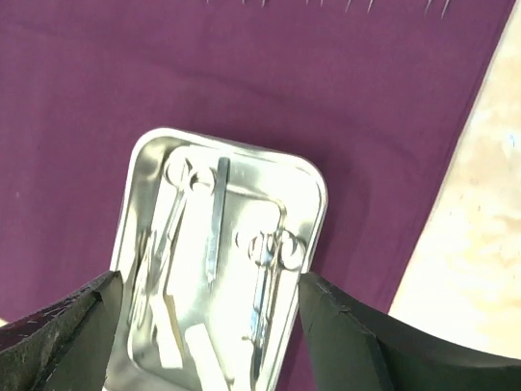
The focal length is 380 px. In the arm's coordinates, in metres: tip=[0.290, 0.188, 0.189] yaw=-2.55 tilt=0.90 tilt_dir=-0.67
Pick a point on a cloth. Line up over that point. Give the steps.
Cloth: pixel (41, 84)
Going straight down, the gripper lands at: (286, 241)
Error right in the picture: about -0.253 m
Error up in the picture: about 0.153 m
Picture right, in the arm's axes = (cos(yaw), sin(yaw)) = (cos(-2.55), sin(-2.55)) = (-0.830, -0.558)
Picture up, in the arm's axes = (-sin(yaw), cos(yaw)) = (0.558, -0.830)
Move = error right * picture right + error up * picture up = -0.253 * (-0.830, -0.558) + 0.153 * (0.558, -0.830) = (0.295, 0.014) m
Goal = tip + move = (0.290, 0.188) + (0.295, 0.014) = (0.585, 0.202) m
Distance to move = sqrt(0.295^2 + 0.014^2) = 0.295 m
Lined up to begin with (within 0.02 m)? 0.295 >= 0.02, so no
